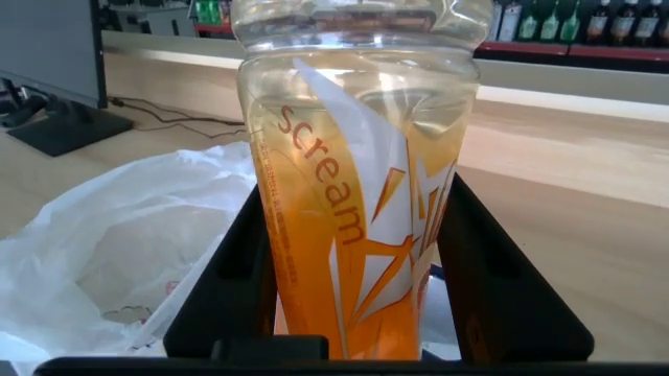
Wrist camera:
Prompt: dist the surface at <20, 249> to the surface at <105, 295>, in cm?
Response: 9.8

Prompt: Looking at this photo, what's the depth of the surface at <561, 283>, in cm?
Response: 34.1

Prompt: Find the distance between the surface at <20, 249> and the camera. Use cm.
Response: 34.1

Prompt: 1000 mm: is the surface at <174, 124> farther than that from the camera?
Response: No.

